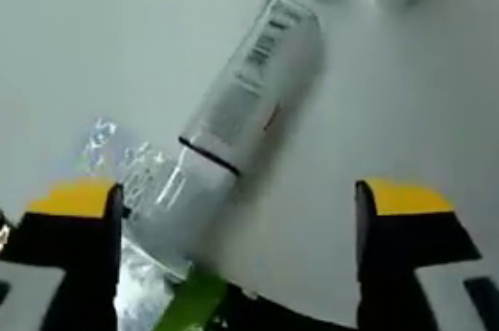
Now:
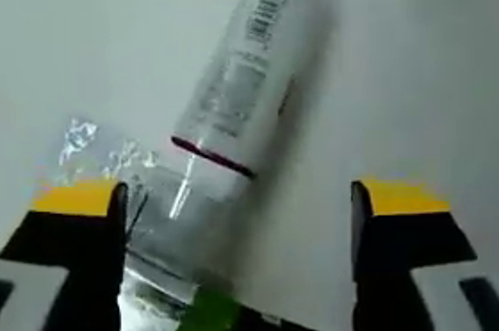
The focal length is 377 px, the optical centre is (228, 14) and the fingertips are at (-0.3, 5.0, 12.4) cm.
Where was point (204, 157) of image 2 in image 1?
[205, 156]
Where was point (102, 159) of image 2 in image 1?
[119, 154]
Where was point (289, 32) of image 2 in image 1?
[281, 65]
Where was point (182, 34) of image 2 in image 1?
[192, 57]
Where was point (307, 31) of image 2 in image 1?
[295, 67]
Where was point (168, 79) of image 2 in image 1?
[177, 92]
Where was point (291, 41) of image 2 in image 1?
[281, 73]
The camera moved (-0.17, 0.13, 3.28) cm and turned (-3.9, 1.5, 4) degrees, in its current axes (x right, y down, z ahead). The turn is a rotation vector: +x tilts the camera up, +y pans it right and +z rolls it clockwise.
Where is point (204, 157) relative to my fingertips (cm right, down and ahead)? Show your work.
Same point in image 1: (205, 156)
Lens distortion: small
With the camera's turn undone = (205, 156) rotated by (3.9, -1.5, -4) degrees = (205, 129)
Shift in y = 129 - 157 = -28 px
Pixels from centre = 129 - 14 = 115 px
Depth = (focal length * move down - pixels from centre * move ahead) / shift = (377 * 0.13 - 115 * 3.28) / (-28) = (49.01 - 377.2) / (-28) = -328.19 / (-28) = 11.7 cm
Right of the camera: about -0.8 cm
Down from the camera: about 4.7 cm
From the fingertips = (right, down, depth) - fingertips = (-0.8, 4.7, 11.7) - (-0.3, 5.0, 12.4) = (-0.5, -0.3, -0.7) cm
If I closed now, would that point be between the fingertips? yes
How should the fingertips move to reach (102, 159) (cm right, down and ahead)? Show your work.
Same point in image 1: (119, 154)
Lens distortion: noticeable, but triangulation still works here
With the camera's turn undone = (119, 154) rotated by (3.9, -1.5, -4) degrees = (120, 134)
Shift in y = 134 - 159 = -25 px
Pixels from centre = 134 - 14 = 120 px
Depth = (focal length * move down - pixels from centre * move ahead) / shift = (377 * 0.13 - 120 * 3.28) / (-25) = (49.01 - 393.6) / (-25) = -344.59 / (-25) = 13.8 cm
Right of the camera: about -5.1 cm
Down from the camera: about 5.8 cm
From the fingertips = (right, down, depth) - fingertips = (-5.1, 5.8, 13.8) - (-0.3, 5.0, 12.4) = (-4.8, 0.8, 1.4) cm
If I closed now, would that point be between the fingertips? maybe
